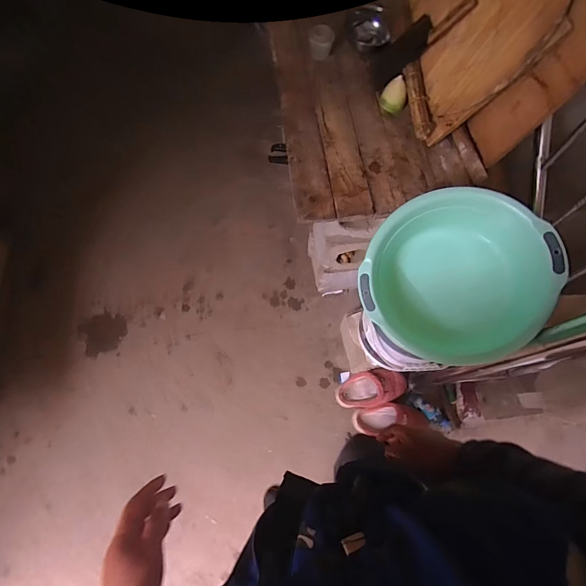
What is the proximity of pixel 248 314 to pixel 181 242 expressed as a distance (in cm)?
44.2

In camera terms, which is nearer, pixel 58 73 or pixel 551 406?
pixel 551 406

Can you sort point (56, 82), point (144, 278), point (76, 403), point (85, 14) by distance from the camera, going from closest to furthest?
point (76, 403) → point (144, 278) → point (85, 14) → point (56, 82)

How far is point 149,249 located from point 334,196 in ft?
3.150

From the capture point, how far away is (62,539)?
3.881ft

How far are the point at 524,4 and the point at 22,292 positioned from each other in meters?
1.804

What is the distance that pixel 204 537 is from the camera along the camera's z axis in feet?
3.778

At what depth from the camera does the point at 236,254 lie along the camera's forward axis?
5.110ft

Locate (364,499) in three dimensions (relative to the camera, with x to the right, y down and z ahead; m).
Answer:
(0.069, 0.200, 0.348)

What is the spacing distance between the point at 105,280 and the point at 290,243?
0.786 metres

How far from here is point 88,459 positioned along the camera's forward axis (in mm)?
1255

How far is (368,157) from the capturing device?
3.115 ft

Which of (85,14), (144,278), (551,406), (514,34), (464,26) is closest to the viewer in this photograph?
(551,406)

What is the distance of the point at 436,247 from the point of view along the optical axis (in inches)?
33.69

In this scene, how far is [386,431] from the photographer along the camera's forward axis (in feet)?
2.052

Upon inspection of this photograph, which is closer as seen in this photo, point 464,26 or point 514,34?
point 514,34

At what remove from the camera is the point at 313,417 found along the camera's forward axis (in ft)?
4.259

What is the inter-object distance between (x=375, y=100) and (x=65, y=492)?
159.7 cm

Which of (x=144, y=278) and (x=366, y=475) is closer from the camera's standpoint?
(x=366, y=475)

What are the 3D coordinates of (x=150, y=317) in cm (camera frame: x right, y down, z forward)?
(-56.9, 9.6, 143.2)

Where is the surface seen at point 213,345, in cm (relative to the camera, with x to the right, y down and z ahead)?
(-31.0, 20.5, 139.9)

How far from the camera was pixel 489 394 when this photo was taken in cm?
123.3

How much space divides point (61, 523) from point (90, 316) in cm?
71.3
